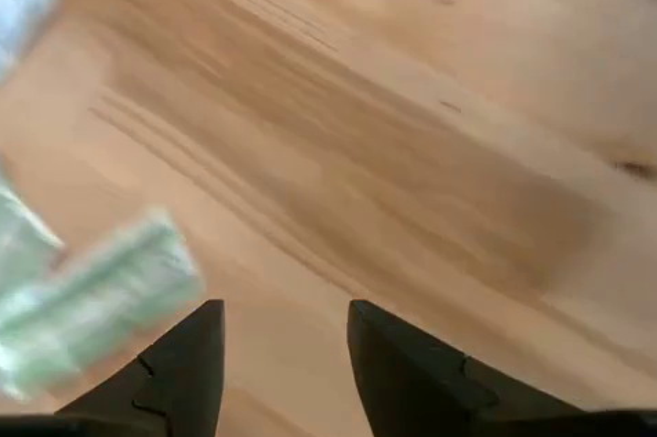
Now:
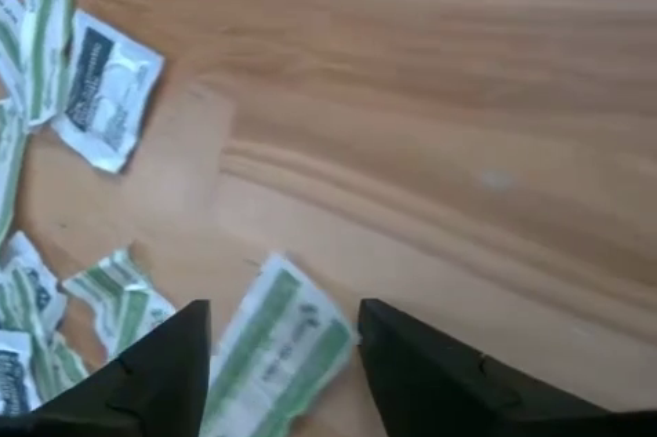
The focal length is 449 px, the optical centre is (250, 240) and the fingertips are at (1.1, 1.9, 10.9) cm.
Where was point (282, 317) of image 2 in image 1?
[149, 254]
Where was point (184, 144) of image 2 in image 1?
[66, 80]
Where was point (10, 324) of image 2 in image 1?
out of view
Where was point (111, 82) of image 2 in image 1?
out of view
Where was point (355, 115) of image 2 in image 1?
[215, 110]
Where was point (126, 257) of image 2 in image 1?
out of view
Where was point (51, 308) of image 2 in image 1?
out of view
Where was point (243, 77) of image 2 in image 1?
[128, 42]
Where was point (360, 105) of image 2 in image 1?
[220, 104]
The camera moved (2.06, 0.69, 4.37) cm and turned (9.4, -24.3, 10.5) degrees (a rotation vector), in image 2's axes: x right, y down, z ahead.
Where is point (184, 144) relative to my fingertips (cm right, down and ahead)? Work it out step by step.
Match in image 1: (66, 80)
Lens distortion: small
With the camera's turn undone = (66, 80) rotated by (-9.4, 24.3, -10.5) degrees = (252, 184)
Shift in x = 252 - 184 = 68 px
Pixels from centre = 252 - 250 = 2 px
Depth = (focal length * move right - pixels from centre * move ahead) / shift = (449 * 2.06 - 2 * 4.37) / 68 = (924.94 - 8.74) / 68 = 916.2 / 68 = 13.5 cm
Right of the camera = (x - centre x) * depth / focal length = (184 - 250) * 13.5 / 449 = -2.0 cm
Down from the camera = (y - centre y) * depth / focal length = (144 - 240) * 13.5 / 449 = -2.9 cm
Offset = (right, down, depth) - fingertips = (-2.0, -2.9, 13.5) - (1.1, 1.9, 10.9) = (-3.1, -4.8, 2.6) cm
Between the fingers? no
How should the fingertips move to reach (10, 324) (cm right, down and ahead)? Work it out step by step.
Match in image 1: out of view, so can't triangulate
Estimated depth ~ 19.8 cm
Right of the camera ~ -10.7 cm
Down from the camera ~ 3.8 cm
Offset = (right, down, depth) - fingertips = (-10.7, 3.8, 19.8) - (1.1, 1.9, 10.9) = (-11.8, 1.9, 8.9) cm
Between the fingers? no
